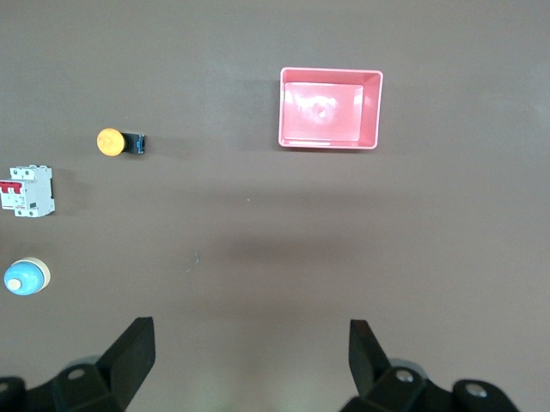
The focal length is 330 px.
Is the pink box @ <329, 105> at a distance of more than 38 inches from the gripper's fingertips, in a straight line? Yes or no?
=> No
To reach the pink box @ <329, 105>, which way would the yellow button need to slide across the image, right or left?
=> Right
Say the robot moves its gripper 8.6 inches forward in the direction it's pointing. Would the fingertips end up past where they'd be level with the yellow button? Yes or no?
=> No
